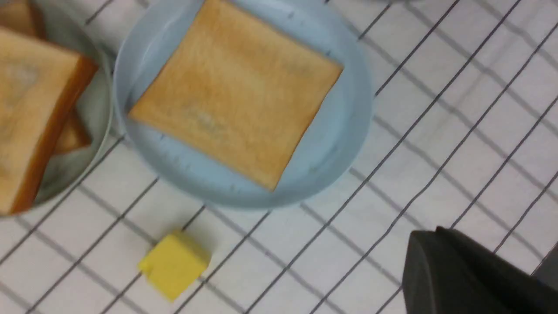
The z-distance from the camera to point (383, 271) is 0.31 m.
Looking through the camera, point (179, 169) is about 0.29 m away.
Relative to the camera, point (399, 89) sits at a depth of 0.32 m.
Point (382, 169) has a depth from the camera of 0.31 m.
The depth at point (251, 297) is 0.30 m.
The distance separating point (251, 297) and point (383, 271) is roughly 0.10 m.
